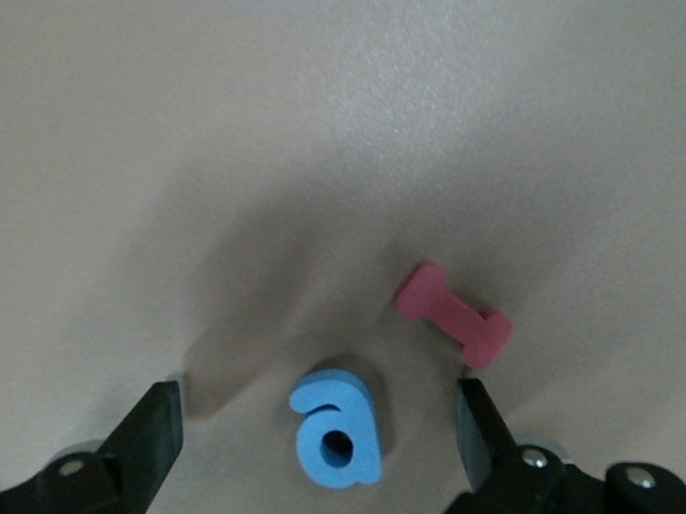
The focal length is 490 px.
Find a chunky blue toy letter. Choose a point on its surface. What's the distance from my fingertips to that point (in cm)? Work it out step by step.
Where the fingertips would meet: at (319, 389), depth ≈ 16.4 cm
Chunky blue toy letter: at (339, 440), depth ≈ 15.1 cm
Forward = object depth − fingertip depth = 15.1 − 16.4 = -1.3 cm
Right of the fingertips ≈ 0.7 cm
Down from the fingertips ≈ 1.1 cm
Distance = √(forward² + right² + down²) = √((-1.3)² + 0.7² + 1.1²) = 1.8 cm
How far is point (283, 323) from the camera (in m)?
0.148
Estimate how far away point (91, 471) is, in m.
0.103
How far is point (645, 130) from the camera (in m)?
0.139
